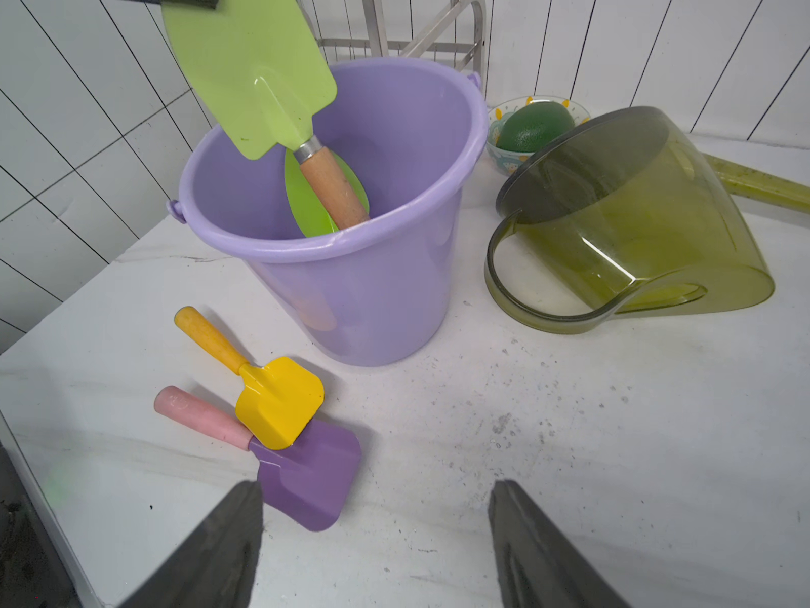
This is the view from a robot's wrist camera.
is the yellow scoop at (280, 400) left of the jaws Yes.
is the smooth wooden handle at (189, 319) left of the jaws Yes.
is the bucket at (361, 283) left of the jaws Yes.
is the purple scoop at (307, 473) left of the jaws Yes.
Depth of the purple scoop at (307, 473) from the viewer? In inches, please. 11 inches.
